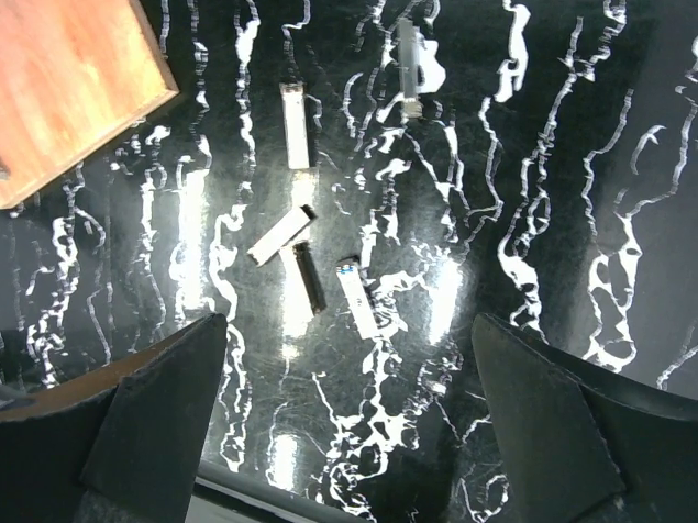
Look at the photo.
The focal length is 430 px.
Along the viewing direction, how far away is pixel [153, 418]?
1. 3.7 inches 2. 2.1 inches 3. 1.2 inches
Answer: 1
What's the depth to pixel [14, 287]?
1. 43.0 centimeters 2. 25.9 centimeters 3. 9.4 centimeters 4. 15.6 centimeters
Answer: 1
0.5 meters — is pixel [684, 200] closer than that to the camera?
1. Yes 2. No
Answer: 1
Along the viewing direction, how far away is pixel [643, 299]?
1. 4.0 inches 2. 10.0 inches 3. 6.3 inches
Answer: 2
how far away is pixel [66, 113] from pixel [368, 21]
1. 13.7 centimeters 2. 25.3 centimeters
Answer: 2
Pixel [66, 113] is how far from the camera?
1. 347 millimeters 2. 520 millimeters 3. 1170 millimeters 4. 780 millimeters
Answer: 1
